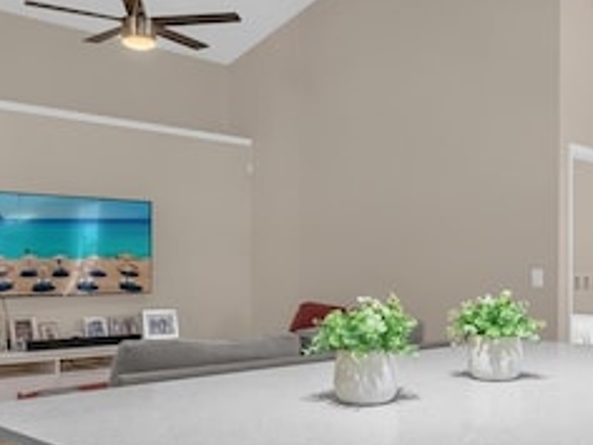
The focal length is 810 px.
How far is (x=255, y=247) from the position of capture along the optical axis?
7.95m

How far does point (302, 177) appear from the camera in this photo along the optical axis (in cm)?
727

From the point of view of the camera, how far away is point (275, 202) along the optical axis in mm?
7658

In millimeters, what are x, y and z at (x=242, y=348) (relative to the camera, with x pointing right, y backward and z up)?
(-167, -2707, -421)

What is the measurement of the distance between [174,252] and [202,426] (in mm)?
6058

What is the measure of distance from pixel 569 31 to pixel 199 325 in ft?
13.9

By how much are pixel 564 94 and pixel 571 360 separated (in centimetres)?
332

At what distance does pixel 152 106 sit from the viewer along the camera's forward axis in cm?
779

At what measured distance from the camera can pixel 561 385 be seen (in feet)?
6.46

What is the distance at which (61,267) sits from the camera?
6859 millimetres

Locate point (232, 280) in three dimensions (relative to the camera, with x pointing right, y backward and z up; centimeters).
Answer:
(-58, -793, -57)

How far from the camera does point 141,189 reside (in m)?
7.39

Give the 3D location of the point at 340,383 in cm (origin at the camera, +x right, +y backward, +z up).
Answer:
(11, -181, -37)

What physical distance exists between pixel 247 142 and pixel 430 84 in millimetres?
2432

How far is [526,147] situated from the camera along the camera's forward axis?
549 centimetres

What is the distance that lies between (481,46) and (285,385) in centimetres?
427

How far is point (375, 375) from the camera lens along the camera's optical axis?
178cm

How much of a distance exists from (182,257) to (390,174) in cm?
229
